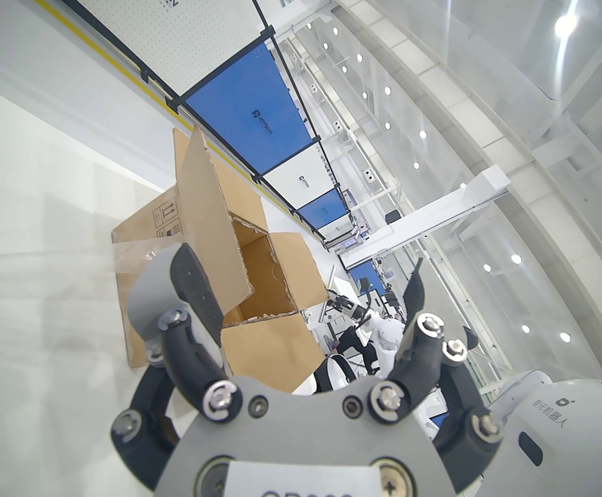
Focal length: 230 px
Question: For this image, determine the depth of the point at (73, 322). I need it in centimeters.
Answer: Roughly 27.4 centimeters

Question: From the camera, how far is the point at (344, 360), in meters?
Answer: Roughly 2.021 meters

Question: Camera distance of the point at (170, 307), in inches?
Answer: Roughly 3.2 inches

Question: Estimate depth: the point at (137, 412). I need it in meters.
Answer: Roughly 0.066 meters

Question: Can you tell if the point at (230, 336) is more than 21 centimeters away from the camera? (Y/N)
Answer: Y

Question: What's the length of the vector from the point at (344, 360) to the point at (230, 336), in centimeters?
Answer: Roughly 200.2 centimeters

